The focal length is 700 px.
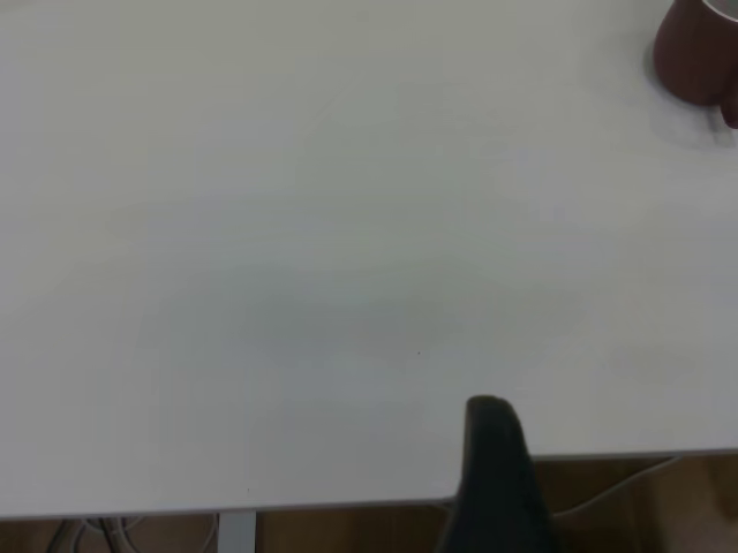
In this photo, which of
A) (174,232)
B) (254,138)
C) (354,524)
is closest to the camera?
(174,232)

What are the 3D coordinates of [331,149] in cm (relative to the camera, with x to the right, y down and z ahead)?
(-3.6, -10.7, 55.5)

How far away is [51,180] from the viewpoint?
543 mm

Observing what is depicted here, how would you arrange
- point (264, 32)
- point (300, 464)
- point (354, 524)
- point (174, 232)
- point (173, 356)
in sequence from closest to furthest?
1. point (300, 464)
2. point (173, 356)
3. point (174, 232)
4. point (264, 32)
5. point (354, 524)

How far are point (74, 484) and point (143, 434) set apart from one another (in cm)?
5.0

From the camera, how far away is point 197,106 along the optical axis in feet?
1.877

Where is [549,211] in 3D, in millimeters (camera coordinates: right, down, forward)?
(130, -55, 532)

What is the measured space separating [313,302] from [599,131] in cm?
26.6

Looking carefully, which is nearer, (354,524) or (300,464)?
(300,464)

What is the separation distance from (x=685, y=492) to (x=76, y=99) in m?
1.128

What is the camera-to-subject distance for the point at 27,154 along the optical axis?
55.2 cm

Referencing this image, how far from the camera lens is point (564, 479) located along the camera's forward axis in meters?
1.229

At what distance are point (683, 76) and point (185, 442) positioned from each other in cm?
46.2

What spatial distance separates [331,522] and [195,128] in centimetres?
72.3

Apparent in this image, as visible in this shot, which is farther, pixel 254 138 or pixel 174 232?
pixel 254 138

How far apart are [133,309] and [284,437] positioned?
14.3 centimetres

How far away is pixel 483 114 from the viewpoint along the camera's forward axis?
570mm

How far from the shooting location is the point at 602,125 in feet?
1.853

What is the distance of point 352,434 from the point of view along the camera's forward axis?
46.1 cm

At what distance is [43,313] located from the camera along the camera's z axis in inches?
19.56

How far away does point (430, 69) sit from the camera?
58.9 centimetres

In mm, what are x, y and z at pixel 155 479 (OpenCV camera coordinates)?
(-140, 124, 450)

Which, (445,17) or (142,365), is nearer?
(142,365)
